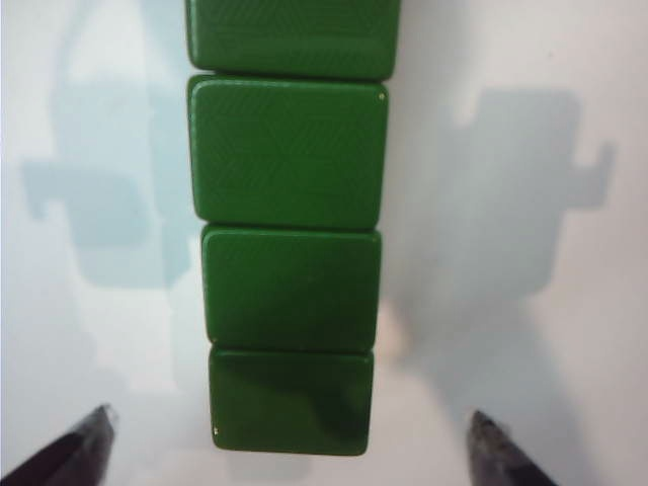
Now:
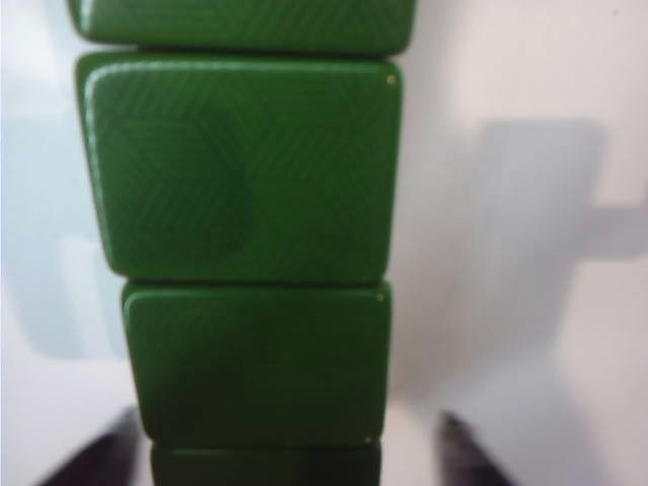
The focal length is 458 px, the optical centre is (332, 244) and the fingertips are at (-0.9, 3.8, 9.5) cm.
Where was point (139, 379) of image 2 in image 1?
[207, 294]
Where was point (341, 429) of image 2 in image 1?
[346, 339]
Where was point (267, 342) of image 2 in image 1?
[297, 269]
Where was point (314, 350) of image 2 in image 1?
[328, 277]
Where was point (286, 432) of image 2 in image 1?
[307, 340]
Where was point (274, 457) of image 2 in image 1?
[298, 360]
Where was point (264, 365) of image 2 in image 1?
[294, 286]
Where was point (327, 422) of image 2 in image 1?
[336, 333]
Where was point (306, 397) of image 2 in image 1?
[322, 312]
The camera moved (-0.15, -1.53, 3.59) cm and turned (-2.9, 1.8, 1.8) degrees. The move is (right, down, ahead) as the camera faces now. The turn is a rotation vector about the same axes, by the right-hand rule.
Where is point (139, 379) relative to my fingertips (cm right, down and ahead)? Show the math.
Same point in image 1: (207, 294)
Lens distortion: small
Without the rotation = (207, 294) rotated by (2.9, -1.8, -1.8) degrees = (193, 275)
Parallax in y = 275 - 379 = -104 px
Pixels from centre = 275 - 244 = 31 px
Depth = (focal length · move down - pixels from centre · move ahead) / parallax = (458 · (-1.53) - 31 · 3.59) / (-104) = (-700.74 - 111.29) / (-104) = -812.03 / (-104) = 7.8 cm
Right of the camera = (x - centre x) · depth / focal length = (139 - 332) · 7.8 / 458 = -3.3 cm
Down from the camera = (y - centre y) · depth / focal length = (379 - 244) · 7.8 / 458 = 2.3 cm
Offset = (right, down, depth) - fingertips = (-3.3, 2.3, 7.8) - (-0.9, 3.8, 9.5) = (-2.4, -1.5, -1.7) cm
Is that point where the fingertips would close? no
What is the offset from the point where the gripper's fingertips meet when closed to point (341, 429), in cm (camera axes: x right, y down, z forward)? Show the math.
Same point in image 1: (346, 339)
Lens distortion: small
Without the rotation = (346, 339) rotated by (2.9, -1.8, -1.8) degrees = (334, 315)
Parallax in y = 315 - 429 = -114 px
Pixels from centre = 315 - 244 = 71 px
Depth = (focal length · move down - pixels from centre · move ahead) / parallax = (458 · (-1.53) - 71 · 3.59) / (-114) = (-700.74 - 254.89) / (-114) = -955.63 / (-114) = 8.4 cm
Right of the camera = (x - centre x) · depth / focal length = (341 - 332) · 8.4 / 458 = 0.2 cm
Down from the camera = (y - centre y) · depth / focal length = (429 - 244) · 8.4 / 458 = 3.4 cm
Offset = (right, down, depth) - fingertips = (0.2, 3.4, 8.4) - (-0.9, 3.8, 9.5) = (1.1, -0.4, -1.1) cm
Is that point where the fingertips would close? yes
